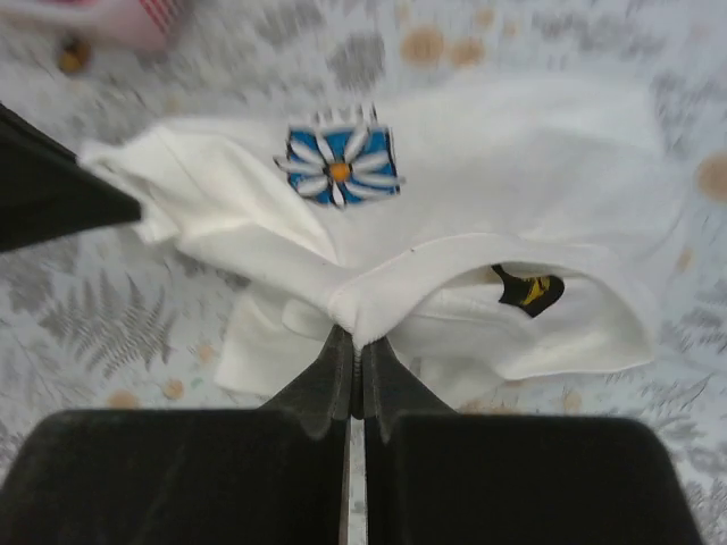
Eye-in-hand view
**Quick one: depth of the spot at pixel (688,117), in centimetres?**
Roughly 33.4 centimetres from the viewpoint.

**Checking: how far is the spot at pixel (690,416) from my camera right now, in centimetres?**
Estimated at 29.8 centimetres.

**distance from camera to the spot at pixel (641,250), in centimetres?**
I'd estimate 30.3 centimetres.

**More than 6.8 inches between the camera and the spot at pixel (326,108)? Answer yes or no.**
Yes.

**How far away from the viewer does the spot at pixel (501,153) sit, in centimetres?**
Looks like 31.8 centimetres.

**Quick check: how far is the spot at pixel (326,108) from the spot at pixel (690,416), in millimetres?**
~373 millimetres

